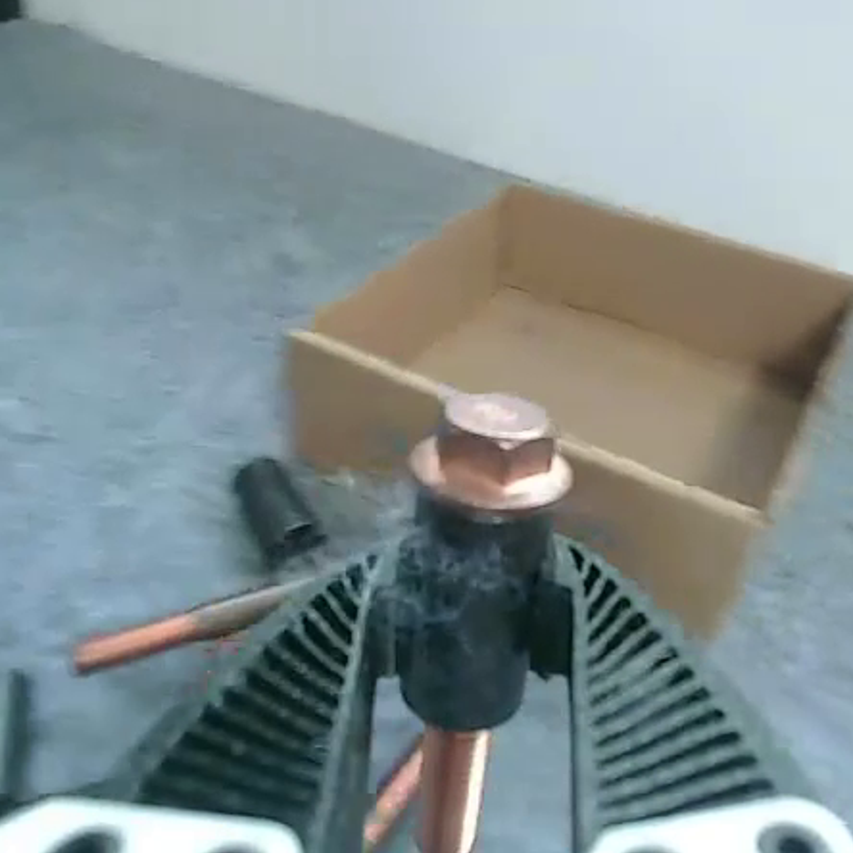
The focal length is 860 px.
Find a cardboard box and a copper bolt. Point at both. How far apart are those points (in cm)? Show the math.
Cardboard box: at (677, 346), depth ≈ 36.9 cm
Copper bolt: at (492, 460), depth ≈ 10.2 cm
Gap across the image ≈ 7.5 cm
Depth gap = 36.9 - 10.2 = 26.7 cm
Distance = √(gap across the image² + depth gap²) = √(7.5² + 26.7²) = 27.7 cm
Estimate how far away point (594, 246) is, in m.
0.368
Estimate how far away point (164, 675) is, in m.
0.226
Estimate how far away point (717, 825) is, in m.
0.072
